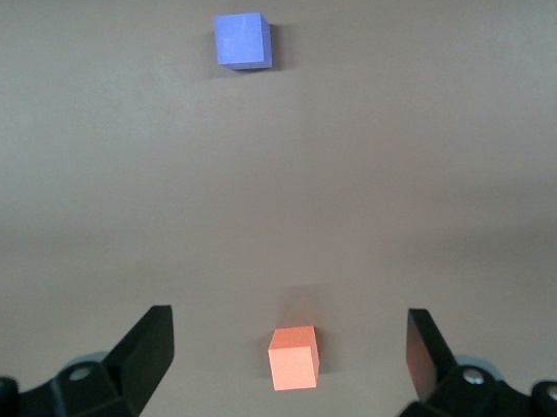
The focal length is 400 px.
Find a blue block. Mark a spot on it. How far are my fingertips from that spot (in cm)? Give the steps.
Where the fingertips would meet: pixel (293, 316), depth ≈ 16.4 cm
Blue block: pixel (242, 34), depth ≈ 50.2 cm
Ahead = object depth − fingertip depth = 50.2 − 16.4 = 33.8 cm
Right of the fingertips ≈ -8.7 cm
Down from the fingertips ≈ -23.1 cm
Straight-line distance = √(ahead² + right² + down²) = √(33.8² + (-8.7)² + (-23.1)²) = 41.9 cm
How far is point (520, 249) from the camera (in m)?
0.576
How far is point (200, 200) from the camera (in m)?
0.591
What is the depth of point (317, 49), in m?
0.552
